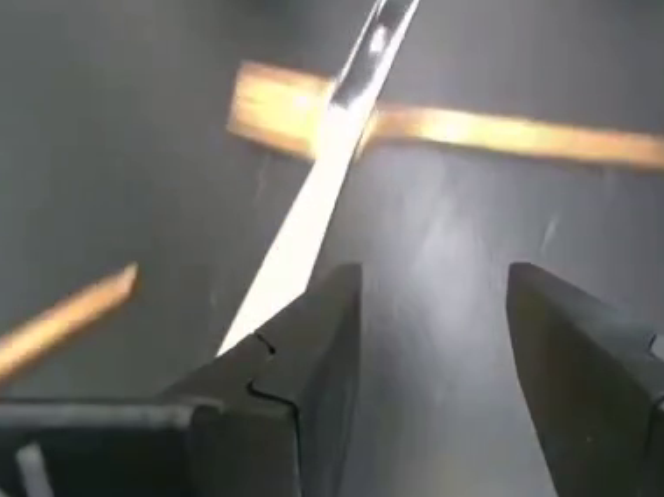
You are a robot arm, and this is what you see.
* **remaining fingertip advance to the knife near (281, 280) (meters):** 0.073
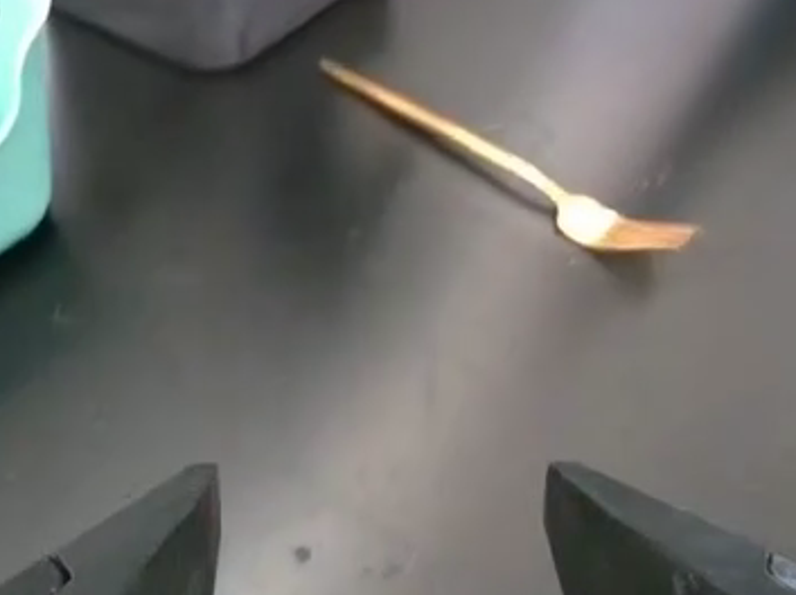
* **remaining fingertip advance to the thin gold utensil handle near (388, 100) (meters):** 0.259
